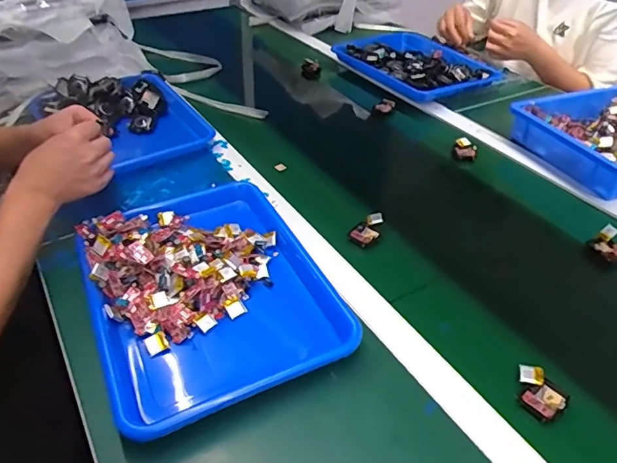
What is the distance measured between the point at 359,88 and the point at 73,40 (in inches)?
23.96

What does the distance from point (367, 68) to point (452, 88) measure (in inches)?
7.68

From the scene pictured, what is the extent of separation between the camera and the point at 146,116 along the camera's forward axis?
89.1cm

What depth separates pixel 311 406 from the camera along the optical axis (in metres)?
0.477

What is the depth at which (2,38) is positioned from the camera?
0.892 meters

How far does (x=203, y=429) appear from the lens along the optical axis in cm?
45.0

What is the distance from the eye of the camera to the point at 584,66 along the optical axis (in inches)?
42.68

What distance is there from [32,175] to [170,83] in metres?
0.500

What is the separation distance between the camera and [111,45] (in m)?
0.963

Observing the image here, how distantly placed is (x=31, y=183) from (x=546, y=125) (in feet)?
2.503

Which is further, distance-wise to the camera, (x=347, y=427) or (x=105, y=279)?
(x=105, y=279)

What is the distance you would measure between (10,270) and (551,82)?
1.068m

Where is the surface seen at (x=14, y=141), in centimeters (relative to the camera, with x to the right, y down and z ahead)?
(-44.4, -13.5, 73.9)

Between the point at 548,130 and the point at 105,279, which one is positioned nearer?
the point at 105,279

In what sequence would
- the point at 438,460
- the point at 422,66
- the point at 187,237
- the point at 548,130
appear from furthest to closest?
the point at 422,66 > the point at 548,130 > the point at 187,237 > the point at 438,460

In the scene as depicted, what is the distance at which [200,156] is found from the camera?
0.810 m

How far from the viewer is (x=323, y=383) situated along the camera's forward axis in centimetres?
49.0

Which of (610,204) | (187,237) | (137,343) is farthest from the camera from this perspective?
(610,204)

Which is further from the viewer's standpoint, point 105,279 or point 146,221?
point 146,221

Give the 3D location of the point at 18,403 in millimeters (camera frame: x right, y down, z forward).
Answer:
(-412, 244, 694)

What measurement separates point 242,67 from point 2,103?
77.7 centimetres

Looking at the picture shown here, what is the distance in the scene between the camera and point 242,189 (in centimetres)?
69.6

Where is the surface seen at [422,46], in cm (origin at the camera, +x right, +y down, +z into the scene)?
(26.8, -43.3, 115.1)
